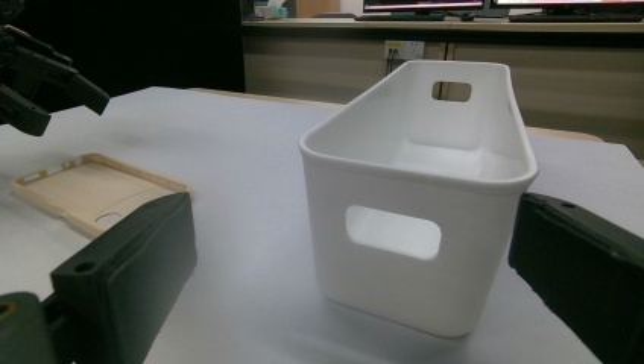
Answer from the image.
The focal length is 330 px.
Query: Calculate the distance from pixel column 283, row 169 to pixel column 558, row 40. (in centimetres) Round it. Just the number.
Result: 100
Query: What's the camera's distance to pixel column 558, row 40 in centimetres? Round it. Just the number.
Result: 93
Query: In this image, which is closer: pixel column 167, row 258 or pixel column 328, row 252?
Result: pixel column 167, row 258
Query: How much further away from here is pixel column 467, row 40 than pixel column 254, row 164 in centimetres? Round it. Just the number.
Result: 69
Query: Please determine how far apart pixel column 254, row 164 and pixel column 467, row 40 are. (in centimetres) Round it. Just the number.
Result: 97
Query: Which one's nearer, pixel column 283, row 169 or pixel column 186, row 25?
Result: pixel column 283, row 169
Query: distance from pixel column 328, row 252 to pixel column 167, row 258 in centimetres? Round it. Just the number.
Result: 10
